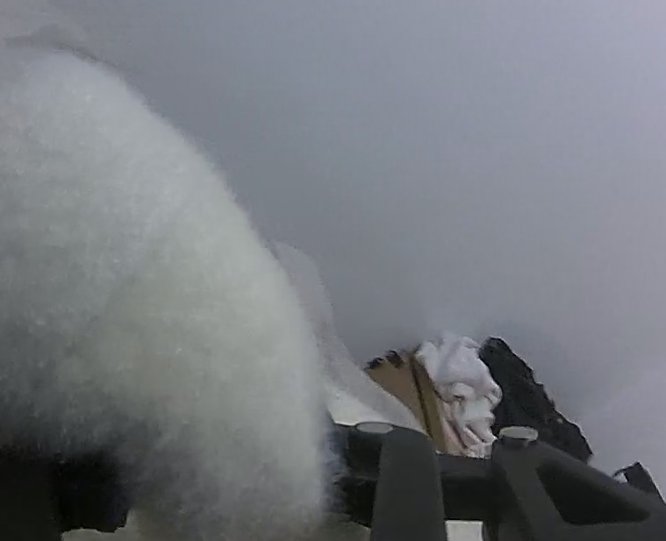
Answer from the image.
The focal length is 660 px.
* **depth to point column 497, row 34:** 1.2m
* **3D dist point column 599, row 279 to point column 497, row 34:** 0.6m
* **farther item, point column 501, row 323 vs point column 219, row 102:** point column 501, row 323
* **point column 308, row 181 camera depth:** 1.3m
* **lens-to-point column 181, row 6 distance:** 1.2m
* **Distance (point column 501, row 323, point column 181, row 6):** 1.0m
